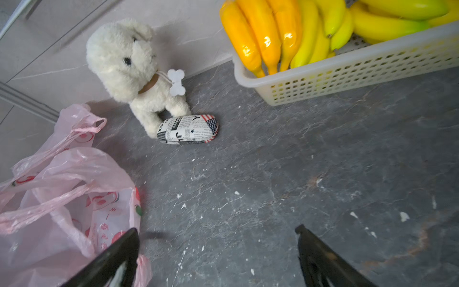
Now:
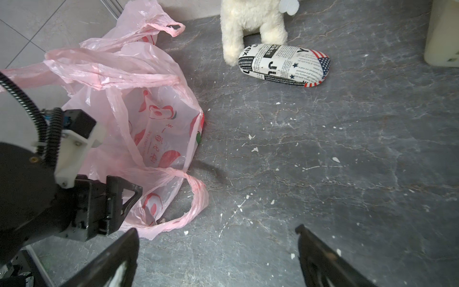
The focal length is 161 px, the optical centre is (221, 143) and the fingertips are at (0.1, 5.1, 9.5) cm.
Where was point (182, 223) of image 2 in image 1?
out of view
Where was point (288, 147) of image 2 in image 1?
[205, 194]
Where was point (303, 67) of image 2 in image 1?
[197, 131]
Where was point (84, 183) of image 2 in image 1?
out of view
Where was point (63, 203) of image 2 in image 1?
out of view
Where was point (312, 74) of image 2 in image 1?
[205, 134]
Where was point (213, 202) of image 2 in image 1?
[159, 271]
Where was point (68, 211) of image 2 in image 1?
out of view
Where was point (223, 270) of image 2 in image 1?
out of view
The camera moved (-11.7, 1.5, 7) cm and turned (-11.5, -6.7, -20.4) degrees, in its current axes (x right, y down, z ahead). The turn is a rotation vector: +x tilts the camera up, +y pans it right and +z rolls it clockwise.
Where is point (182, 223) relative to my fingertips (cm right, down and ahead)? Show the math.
Match in image 1: out of view, so can't triangulate
Depth by eye ~ 24.8 cm
Right of the camera ~ -6.0 cm
Down from the camera ~ 11.4 cm
Offset = (right, down, depth) - fingertips = (-6.0, 11.4, 24.8) - (0.1, 5.1, 9.5) = (-6.1, 6.3, 15.3) cm
Between the fingers? no
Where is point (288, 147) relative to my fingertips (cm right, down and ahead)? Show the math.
Match in image 1: (205, 194)
Lens distortion: small
With the camera's turn undone = (205, 194) rotated by (11.5, 6.7, 20.4) degrees = (213, 155)
Parallax in x = 213 - 288 = -75 px
Pixels from centre = 213 - 221 = -8 px
Depth = (focal length * move right - pixels from centre * move ahead) / parallax = (161 * (-11.7) - (-8) * 7) / (-75) = (-1883.7 - (-56)) / (-75) = -1827.7 / (-75) = 24.4 cm
Right of the camera = (x - centre x) * depth / focal length = (288 - 221) * 24.4 / 161 = 10.2 cm
Down from the camera = (y - centre y) * depth / focal length = (147 - 143) * 24.4 / 161 = 0.6 cm
Offset = (right, down, depth) - fingertips = (10.2, 0.6, 24.4) - (0.1, 5.1, 9.5) = (10.1, -4.5, 14.9) cm
Between the fingers? no
